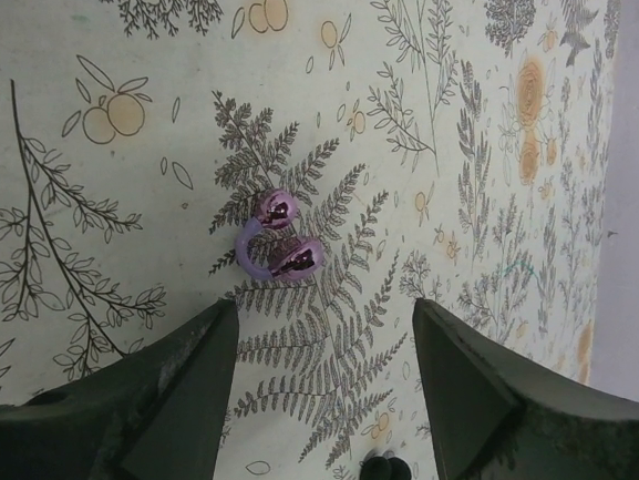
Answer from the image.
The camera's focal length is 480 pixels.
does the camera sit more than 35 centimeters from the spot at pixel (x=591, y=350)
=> Yes.
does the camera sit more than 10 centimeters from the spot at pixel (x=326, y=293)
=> Yes.
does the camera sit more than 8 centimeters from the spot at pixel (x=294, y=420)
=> Yes.
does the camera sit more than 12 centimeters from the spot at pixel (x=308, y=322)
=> Yes.
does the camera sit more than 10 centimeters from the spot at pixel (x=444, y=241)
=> Yes.
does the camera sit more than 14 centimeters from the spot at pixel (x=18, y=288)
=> No.
